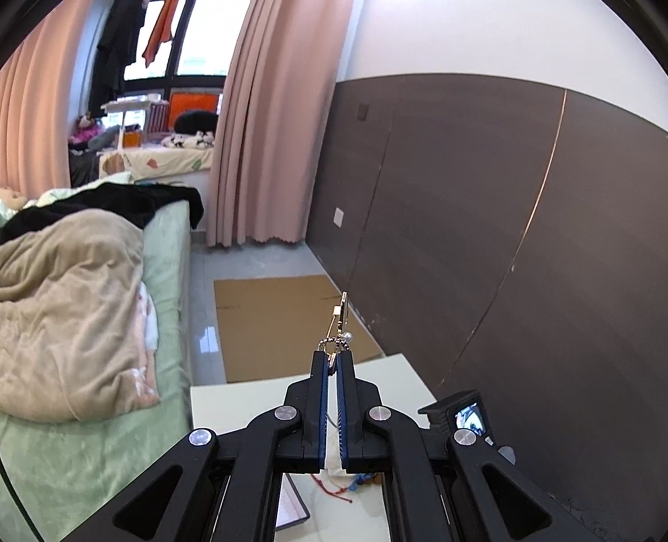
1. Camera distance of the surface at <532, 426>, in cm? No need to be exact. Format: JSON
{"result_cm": 54}
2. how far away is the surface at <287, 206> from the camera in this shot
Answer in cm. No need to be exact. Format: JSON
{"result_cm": 175}
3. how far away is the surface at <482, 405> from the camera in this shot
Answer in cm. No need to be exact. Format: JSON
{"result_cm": 28}
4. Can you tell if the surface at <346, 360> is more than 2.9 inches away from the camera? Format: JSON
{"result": true}
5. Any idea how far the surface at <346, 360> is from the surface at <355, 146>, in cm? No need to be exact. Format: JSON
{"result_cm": 145}
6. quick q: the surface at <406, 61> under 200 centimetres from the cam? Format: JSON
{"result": true}
